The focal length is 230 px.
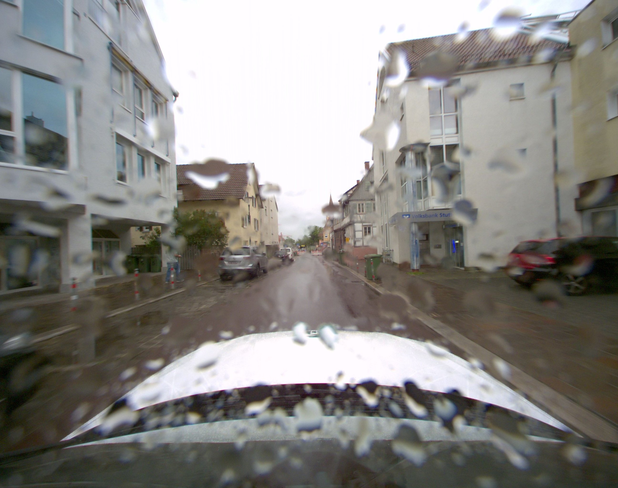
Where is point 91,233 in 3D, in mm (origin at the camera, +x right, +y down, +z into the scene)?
(-8567, -348, 8944)

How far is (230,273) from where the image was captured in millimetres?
10464

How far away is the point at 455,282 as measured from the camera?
8.40 m

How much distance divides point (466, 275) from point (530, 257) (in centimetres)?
326

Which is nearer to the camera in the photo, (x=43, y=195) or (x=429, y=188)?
(x=43, y=195)

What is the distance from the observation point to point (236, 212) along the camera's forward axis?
23.1m

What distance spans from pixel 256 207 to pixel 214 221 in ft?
51.1

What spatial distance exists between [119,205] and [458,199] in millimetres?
15547

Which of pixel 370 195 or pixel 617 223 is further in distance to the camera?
pixel 370 195

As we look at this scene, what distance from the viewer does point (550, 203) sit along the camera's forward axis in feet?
33.8

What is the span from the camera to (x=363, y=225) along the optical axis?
26182 millimetres

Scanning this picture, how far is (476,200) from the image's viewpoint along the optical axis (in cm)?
1067

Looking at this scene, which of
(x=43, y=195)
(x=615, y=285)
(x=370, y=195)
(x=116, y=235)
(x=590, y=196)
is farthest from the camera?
(x=370, y=195)

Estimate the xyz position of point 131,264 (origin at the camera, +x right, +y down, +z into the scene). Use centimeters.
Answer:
(-1076, 128, 1371)

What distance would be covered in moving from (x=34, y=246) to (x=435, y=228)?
1884cm

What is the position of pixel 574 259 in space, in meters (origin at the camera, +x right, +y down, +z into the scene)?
(6.67, 0.41, 5.91)

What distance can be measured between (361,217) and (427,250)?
13.3 meters

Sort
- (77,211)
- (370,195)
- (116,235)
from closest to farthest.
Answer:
(77,211)
(116,235)
(370,195)

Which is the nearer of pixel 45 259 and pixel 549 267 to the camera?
pixel 549 267

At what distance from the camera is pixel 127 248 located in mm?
14244

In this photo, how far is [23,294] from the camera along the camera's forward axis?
7.74 metres

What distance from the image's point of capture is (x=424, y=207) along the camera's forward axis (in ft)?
39.0

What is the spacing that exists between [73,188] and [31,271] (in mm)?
5334
